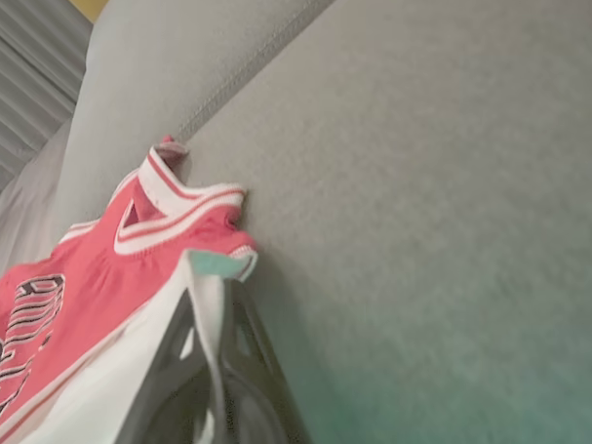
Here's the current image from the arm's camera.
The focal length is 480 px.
[request] Which is nearer to the camera, would you say: the spot at (115, 88) or the spot at (552, 339)? Answer in a sentence.
[reply] The nearer to the camera, of the spot at (115, 88) and the spot at (552, 339), is the spot at (552, 339).
[request] Where along the depth axis is the spot at (334, 427), counting from the camera? Answer in a sentence.
[reply] From the viewpoint of this photo, the spot at (334, 427) is 13.6 centimetres away.
[request] Compute the norm of the vector from the spot at (552, 339) to the spot at (442, 371). Answer in a sentence.
[reply] The distance of the spot at (552, 339) from the spot at (442, 371) is about 2.6 centimetres.
[request] At what distance from the camera does the spot at (424, 51) appear? Answer in a sentence.
[reply] From the lens, the spot at (424, 51) is about 22.8 centimetres away.
